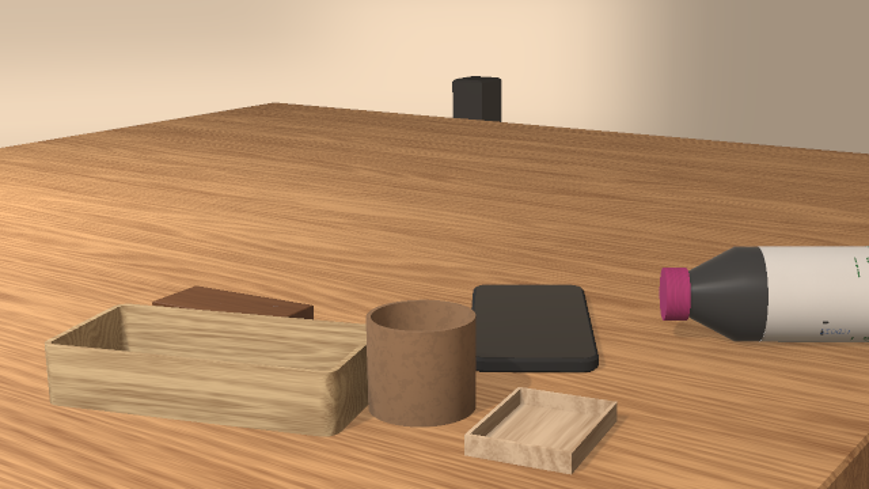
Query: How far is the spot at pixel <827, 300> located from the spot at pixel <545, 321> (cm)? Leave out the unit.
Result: 16
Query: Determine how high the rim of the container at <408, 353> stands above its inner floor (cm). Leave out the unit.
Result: 4
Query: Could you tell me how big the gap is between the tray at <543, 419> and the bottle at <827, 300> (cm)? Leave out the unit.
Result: 12
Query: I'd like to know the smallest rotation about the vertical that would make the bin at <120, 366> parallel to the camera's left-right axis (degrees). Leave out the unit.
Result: 18
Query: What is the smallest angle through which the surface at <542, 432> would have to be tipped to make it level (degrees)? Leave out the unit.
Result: 0
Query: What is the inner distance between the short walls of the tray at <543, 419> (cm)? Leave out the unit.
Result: 6
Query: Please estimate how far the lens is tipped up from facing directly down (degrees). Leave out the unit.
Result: 76
